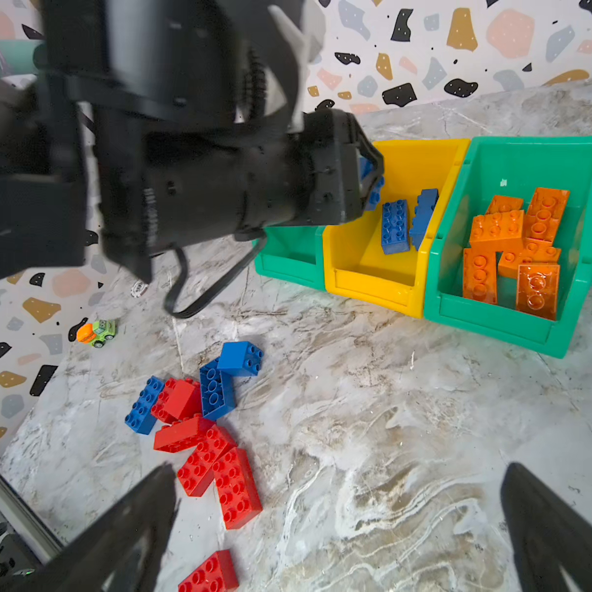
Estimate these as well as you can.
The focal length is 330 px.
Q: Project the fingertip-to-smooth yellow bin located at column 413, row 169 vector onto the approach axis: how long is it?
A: 14.3 inches.
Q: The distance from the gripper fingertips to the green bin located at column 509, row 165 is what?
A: 13.8 inches.
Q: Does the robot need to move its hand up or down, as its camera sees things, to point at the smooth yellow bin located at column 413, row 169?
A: Up.
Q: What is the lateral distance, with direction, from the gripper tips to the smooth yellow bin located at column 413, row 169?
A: Right by 3.4 inches.
